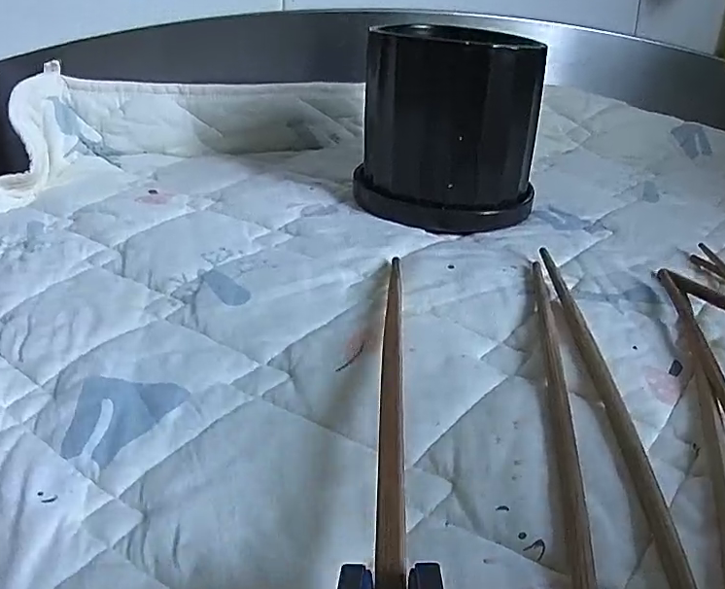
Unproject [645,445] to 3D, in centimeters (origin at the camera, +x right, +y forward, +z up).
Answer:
(10.2, 19.2, -5.1)

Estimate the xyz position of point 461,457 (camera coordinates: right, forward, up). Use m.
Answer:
(0.032, 0.187, -0.053)

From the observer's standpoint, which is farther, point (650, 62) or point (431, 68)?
point (650, 62)

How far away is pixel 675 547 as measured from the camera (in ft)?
0.487

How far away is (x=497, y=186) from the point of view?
13.31 inches

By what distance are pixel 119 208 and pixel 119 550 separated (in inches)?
10.83

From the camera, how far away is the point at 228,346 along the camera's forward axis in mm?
238

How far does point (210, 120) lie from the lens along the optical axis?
0.452 metres

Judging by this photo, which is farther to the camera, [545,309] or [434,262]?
[434,262]

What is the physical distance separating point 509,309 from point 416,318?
44mm

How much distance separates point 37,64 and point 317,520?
432 mm

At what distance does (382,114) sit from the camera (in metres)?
0.333

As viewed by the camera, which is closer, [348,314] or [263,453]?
[263,453]

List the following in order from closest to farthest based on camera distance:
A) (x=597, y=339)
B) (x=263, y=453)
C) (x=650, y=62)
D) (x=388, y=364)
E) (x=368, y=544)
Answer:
(x=368, y=544) → (x=263, y=453) → (x=388, y=364) → (x=597, y=339) → (x=650, y=62)

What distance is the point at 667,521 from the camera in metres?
0.157

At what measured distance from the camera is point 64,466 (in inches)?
7.10

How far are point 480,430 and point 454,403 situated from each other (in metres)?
0.016

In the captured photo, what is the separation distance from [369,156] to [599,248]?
146 millimetres

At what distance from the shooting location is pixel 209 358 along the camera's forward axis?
0.232 m

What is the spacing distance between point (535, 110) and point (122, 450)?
0.279m

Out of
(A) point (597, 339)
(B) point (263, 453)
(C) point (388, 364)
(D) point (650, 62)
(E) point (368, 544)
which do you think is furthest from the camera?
(D) point (650, 62)

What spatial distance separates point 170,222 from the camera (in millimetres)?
350

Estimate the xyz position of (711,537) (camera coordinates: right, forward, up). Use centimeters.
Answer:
(11.2, 15.4, -7.2)
